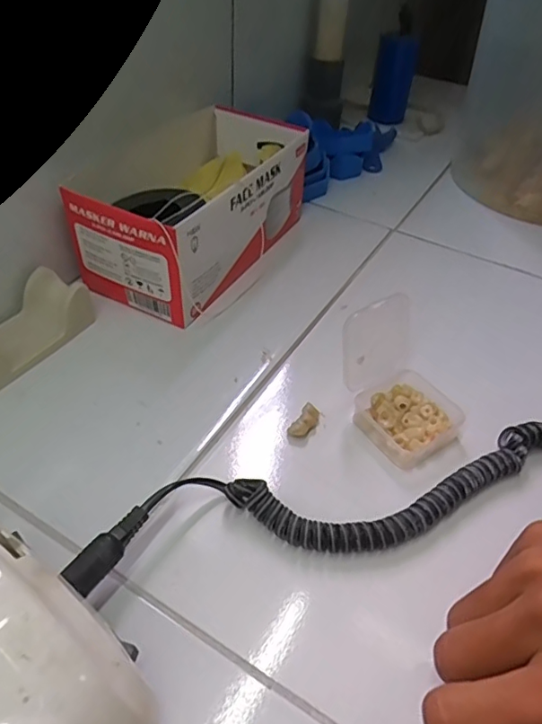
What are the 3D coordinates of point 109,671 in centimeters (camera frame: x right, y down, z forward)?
(-5.8, 11.1, 18.7)

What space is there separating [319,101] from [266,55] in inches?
3.33

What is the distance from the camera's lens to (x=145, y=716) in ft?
0.640

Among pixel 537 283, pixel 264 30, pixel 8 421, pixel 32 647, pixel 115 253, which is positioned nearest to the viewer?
pixel 32 647

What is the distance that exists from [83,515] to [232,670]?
0.113m

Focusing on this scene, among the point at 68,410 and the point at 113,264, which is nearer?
the point at 68,410

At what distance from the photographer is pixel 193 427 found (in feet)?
1.080

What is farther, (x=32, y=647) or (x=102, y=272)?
(x=102, y=272)

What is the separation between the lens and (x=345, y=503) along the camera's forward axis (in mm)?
293

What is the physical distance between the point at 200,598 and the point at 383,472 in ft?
0.415

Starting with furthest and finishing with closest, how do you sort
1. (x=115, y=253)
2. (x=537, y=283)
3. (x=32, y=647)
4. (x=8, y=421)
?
(x=537, y=283) → (x=115, y=253) → (x=8, y=421) → (x=32, y=647)

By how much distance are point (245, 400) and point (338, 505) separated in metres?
0.094

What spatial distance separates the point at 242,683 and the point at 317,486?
108mm

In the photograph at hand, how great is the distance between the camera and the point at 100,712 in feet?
0.577

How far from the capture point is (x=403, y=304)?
32.5 cm

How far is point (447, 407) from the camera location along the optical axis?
33.3 centimetres

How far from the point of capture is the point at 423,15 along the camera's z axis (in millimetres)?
853

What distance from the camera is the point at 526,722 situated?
0.561 ft

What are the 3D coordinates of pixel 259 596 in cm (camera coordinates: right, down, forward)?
(-0.6, 11.5, 25.5)

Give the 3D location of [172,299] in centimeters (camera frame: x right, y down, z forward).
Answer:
(-7.1, -4.5, 37.3)

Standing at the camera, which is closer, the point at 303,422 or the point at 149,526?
the point at 149,526

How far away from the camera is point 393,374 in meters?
0.344

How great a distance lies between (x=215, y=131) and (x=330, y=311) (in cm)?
21.6
